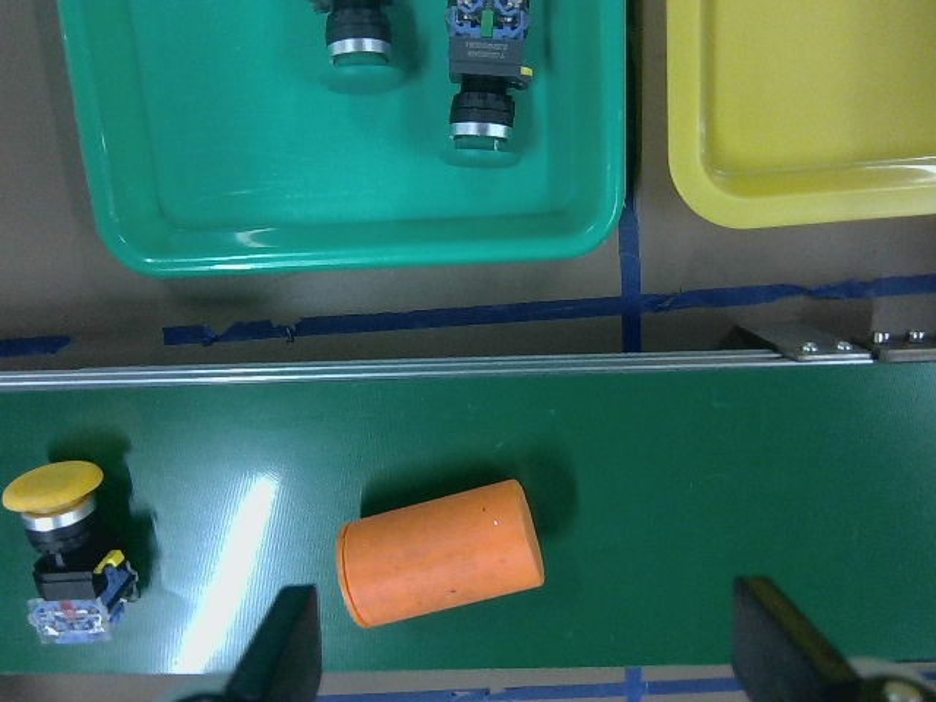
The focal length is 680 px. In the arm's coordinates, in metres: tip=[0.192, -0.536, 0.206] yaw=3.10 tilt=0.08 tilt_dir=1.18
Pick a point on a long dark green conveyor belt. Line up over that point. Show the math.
Long dark green conveyor belt: pixel (702, 440)
Spot straight below the gripper: (507, 421)
Offset right in the image: about 0.086 m
Offset up in the image: about -0.010 m
Image right, in the arm's axes = (cos(yaw), sin(yaw)) = (cos(3.10), sin(3.10)) = (-0.999, 0.042)
Image up, in the arm's axes = (-sin(yaw), cos(yaw)) = (-0.042, -0.999)
Move = offset right * image right + offset up * image up = 0.086 * (-0.999, 0.042) + (-0.010) * (-0.042, -0.999) = (-0.085, 0.014) m
New position = tip + move = (0.192, -0.536) + (-0.085, 0.014) = (0.107, -0.522) m
Length of the move = sqrt((-0.085)^2 + 0.014^2) = 0.086 m
Lined up before the move (within 0.02 m)? 0.086 >= 0.02, so no
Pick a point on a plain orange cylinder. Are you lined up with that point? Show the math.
Plain orange cylinder: pixel (440, 550)
Spot straight below the gripper: (507, 421)
Offset right in the image: about -0.029 m
Offset up in the image: about -0.046 m
Image right, in the arm's axes = (cos(yaw), sin(yaw)) = (cos(3.10), sin(3.10)) = (-0.999, 0.042)
Image up, in the arm's axes = (-sin(yaw), cos(yaw)) = (-0.042, -0.999)
Move = offset right * image right + offset up * image up = -0.029 * (-0.999, 0.042) + (-0.046) * (-0.042, -0.999) = (0.031, 0.045) m
New position = tip + move = (0.192, -0.536) + (0.031, 0.045) = (0.223, -0.491) m
Length of the move = sqrt(0.031^2 + 0.045^2) = 0.055 m
Lined up (within 0.02 m)? 0.055 >= 0.02, so no
